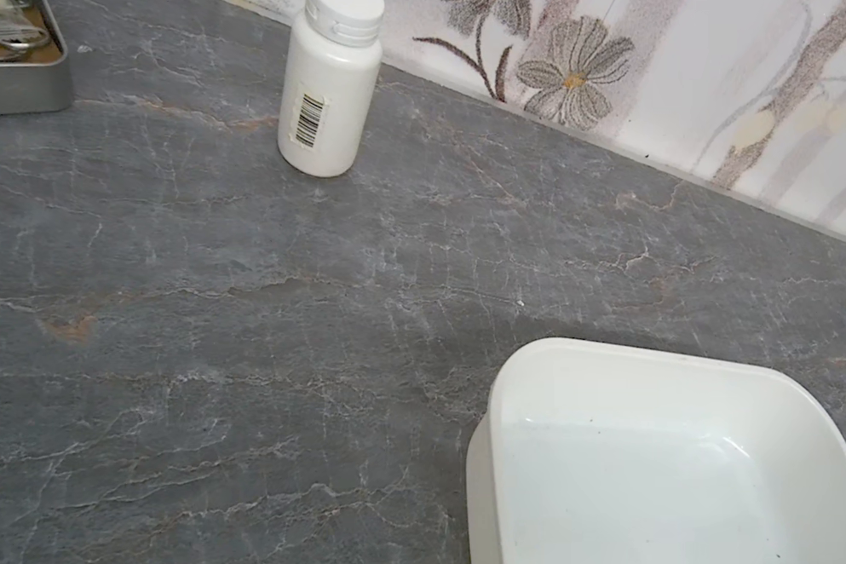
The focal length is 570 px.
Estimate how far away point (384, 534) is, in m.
0.27
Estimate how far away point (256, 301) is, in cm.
30.6
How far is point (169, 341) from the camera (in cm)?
27.5
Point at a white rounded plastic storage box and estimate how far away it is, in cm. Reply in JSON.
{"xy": [676, 517], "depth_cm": 34.7}
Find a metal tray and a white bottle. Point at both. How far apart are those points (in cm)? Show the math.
Metal tray: pixel (34, 88), depth: about 29.5 cm
White bottle: pixel (335, 52), depth: about 31.0 cm
Offset in the image plane: about 15.4 cm
Depth offset = 31.0 - 29.5 = 1.5 cm
Straight-line distance = sqrt(offset in the image plane^2 + depth offset^2) = sqrt(15.4^2 + 1.5^2) = 15.5 cm
